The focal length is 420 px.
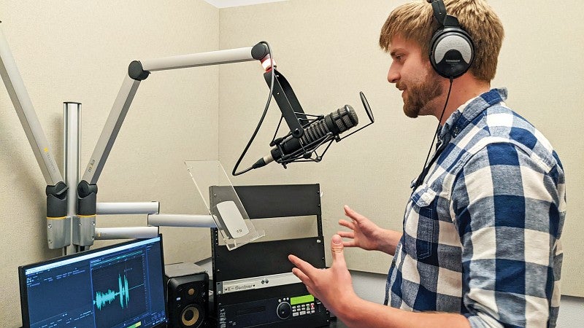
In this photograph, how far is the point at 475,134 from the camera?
799mm

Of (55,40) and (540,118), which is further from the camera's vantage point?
(540,118)

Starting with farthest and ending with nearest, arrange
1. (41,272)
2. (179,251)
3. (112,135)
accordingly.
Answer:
(179,251)
(112,135)
(41,272)

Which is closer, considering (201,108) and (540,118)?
(540,118)

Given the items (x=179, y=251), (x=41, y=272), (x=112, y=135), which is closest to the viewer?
(x=41, y=272)

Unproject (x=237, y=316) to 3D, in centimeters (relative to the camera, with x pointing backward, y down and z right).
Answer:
(-143, 52, -18)

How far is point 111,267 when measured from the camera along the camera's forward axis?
117cm

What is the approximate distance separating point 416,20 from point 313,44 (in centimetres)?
103

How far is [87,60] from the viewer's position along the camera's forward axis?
139 centimetres

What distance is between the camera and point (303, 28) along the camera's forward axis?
1902 mm

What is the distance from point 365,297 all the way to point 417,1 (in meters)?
1.31

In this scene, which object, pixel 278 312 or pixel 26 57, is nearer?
pixel 26 57

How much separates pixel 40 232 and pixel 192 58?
0.71 m

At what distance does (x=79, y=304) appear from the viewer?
1067 mm

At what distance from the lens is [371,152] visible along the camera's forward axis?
70.3 inches

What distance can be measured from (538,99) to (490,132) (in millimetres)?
948

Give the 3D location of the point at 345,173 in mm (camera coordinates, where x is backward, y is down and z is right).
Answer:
(-1837, 40, 233)

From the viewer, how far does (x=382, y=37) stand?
100 centimetres

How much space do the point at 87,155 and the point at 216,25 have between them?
98cm

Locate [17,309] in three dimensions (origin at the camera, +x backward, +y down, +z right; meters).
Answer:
(-1.20, 0.41, -0.78)

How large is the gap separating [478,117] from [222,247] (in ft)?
3.14

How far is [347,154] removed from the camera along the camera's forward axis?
5.99ft

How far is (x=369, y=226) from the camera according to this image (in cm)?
124
